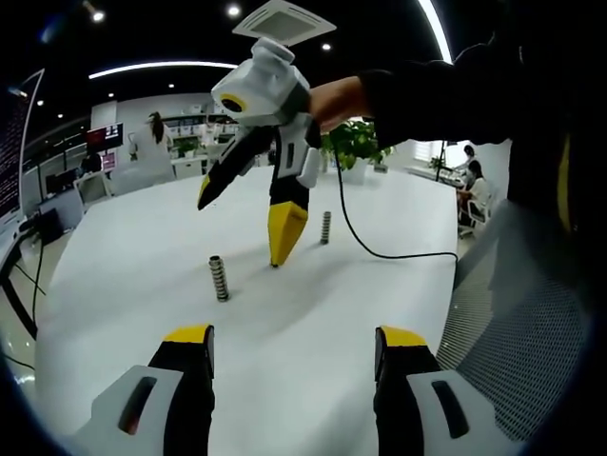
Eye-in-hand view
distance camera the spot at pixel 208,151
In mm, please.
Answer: About 2617 millimeters from the camera.
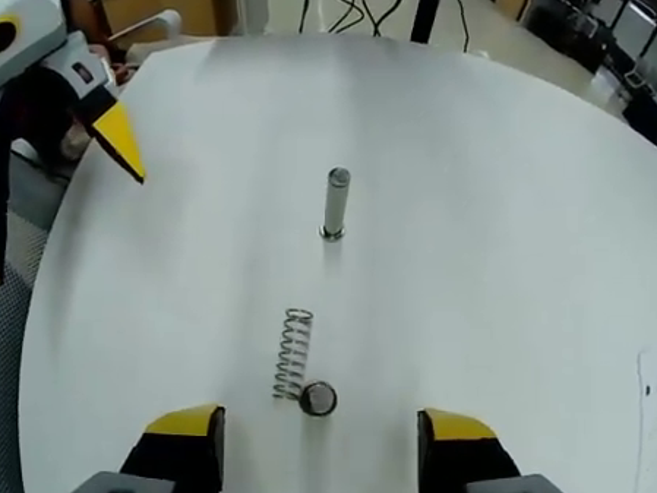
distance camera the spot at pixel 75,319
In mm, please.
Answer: About 167 millimeters from the camera.
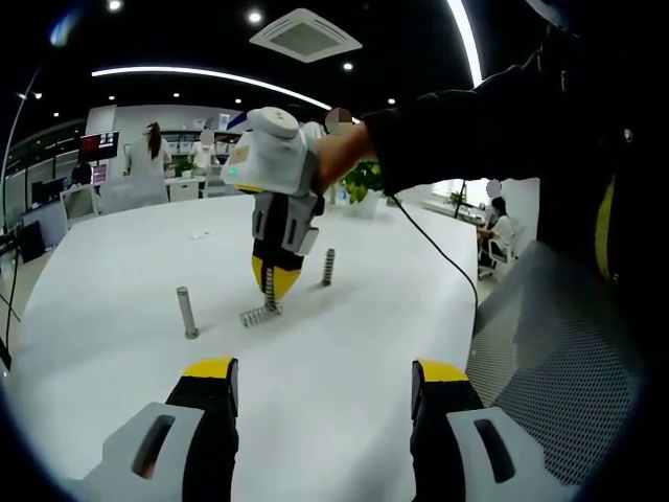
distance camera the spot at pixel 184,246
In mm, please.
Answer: About 411 millimeters from the camera.
